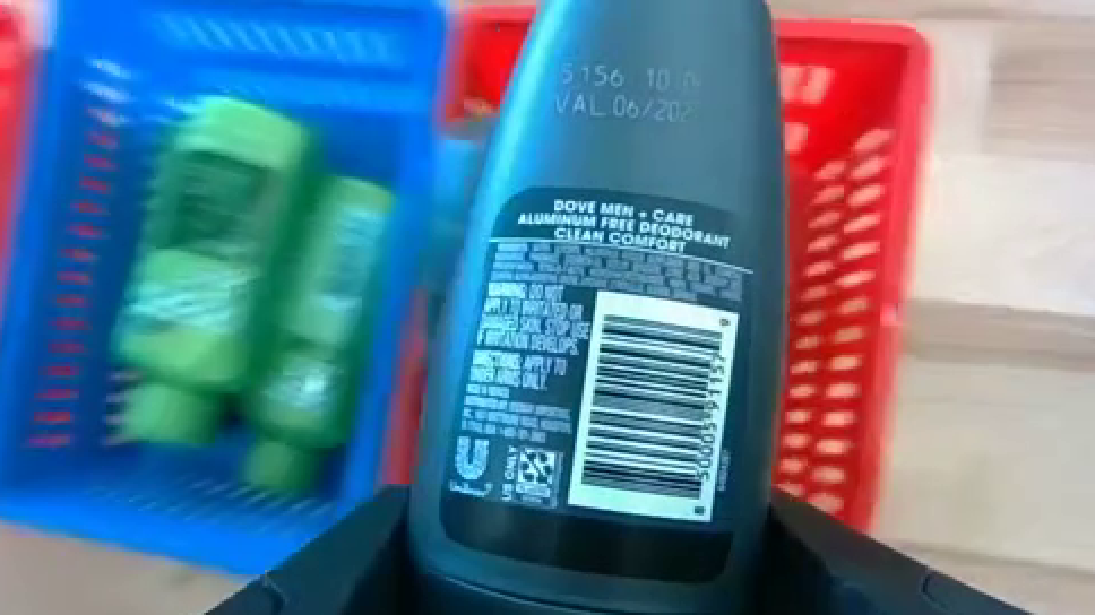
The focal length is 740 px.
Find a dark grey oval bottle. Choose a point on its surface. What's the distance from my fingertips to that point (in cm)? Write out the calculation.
Where the fingertips would meet: at (586, 525), depth ≈ 10.9 cm
Dark grey oval bottle: at (591, 491), depth ≈ 7.9 cm
Forward = object depth - fingertip depth = 7.9 - 10.9 = -3.0 cm
Right of the fingertips ≈ -0.2 cm
Down from the fingertips ≈ -0.9 cm
Total distance = √(forward² + right² + down²) = √((-3.0)² + (-0.2)² + (-0.9)²) = 3.1 cm
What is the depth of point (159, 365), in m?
0.200
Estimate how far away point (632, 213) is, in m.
0.080
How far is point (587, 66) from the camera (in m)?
0.083
